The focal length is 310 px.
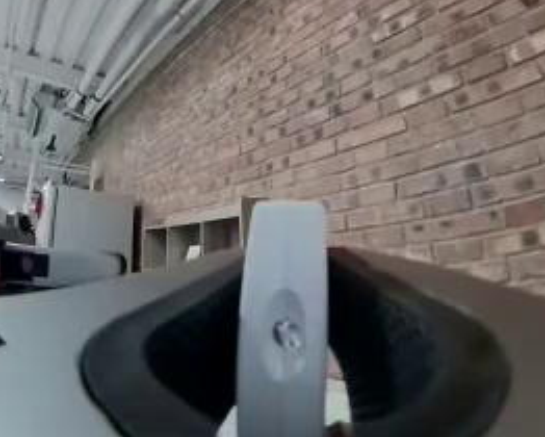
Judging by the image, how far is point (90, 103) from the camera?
2770mm

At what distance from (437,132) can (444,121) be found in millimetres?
31

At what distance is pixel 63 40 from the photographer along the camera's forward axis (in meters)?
2.320

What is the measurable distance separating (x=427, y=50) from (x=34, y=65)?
3531 millimetres

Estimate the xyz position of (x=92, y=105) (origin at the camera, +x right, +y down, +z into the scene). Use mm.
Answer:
(-1806, -993, 2773)

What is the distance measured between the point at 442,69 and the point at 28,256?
2.867ft

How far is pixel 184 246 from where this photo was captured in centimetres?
153.7

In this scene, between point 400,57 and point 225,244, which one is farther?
point 225,244

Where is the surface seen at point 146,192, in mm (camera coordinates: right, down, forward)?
(-838, -140, 2086)

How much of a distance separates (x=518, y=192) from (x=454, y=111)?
247 mm

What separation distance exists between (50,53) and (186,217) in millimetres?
2614

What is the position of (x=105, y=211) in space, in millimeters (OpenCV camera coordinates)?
(-1049, 4, 1941)

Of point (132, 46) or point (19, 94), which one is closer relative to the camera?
point (132, 46)

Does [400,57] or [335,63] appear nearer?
[400,57]

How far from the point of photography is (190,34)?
1.786m

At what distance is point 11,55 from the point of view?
2.357 meters

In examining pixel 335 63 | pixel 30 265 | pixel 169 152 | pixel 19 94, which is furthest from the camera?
pixel 19 94

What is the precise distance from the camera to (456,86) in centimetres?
65.7

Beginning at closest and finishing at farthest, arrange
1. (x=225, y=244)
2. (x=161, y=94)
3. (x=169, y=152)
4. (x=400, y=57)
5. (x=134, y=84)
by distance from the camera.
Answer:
(x=400, y=57)
(x=225, y=244)
(x=169, y=152)
(x=161, y=94)
(x=134, y=84)

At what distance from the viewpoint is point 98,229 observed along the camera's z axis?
74.97 inches

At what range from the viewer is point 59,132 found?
3.525 m

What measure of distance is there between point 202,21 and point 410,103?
1.545 m

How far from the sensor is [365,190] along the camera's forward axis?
878 millimetres
